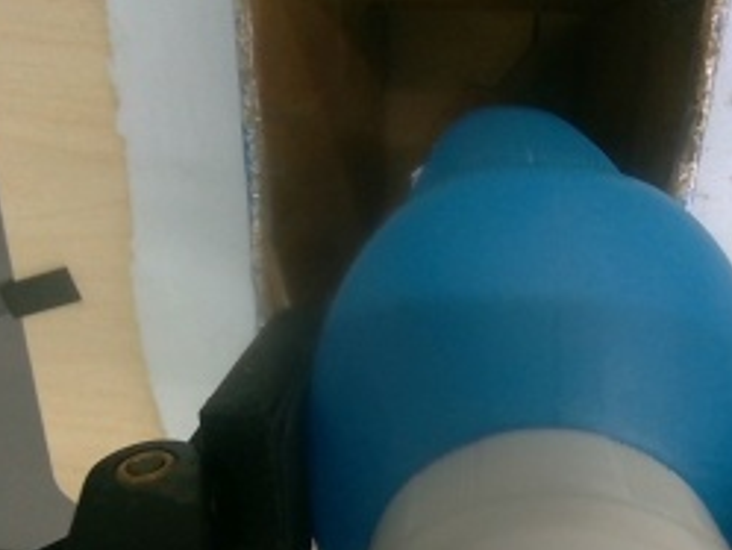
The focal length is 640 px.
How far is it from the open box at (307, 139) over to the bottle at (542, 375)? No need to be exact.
Roughly 134 millimetres

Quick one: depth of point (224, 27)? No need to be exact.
Roughly 315 millimetres

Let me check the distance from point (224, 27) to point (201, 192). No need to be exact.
Roughly 81 millimetres

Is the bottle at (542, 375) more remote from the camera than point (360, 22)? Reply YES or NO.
NO

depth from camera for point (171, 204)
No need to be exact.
Roughly 347 millimetres

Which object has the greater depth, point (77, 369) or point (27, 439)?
Point (27, 439)

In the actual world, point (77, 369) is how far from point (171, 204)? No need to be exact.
Roughly 130 millimetres

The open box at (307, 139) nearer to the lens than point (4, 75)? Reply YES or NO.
YES

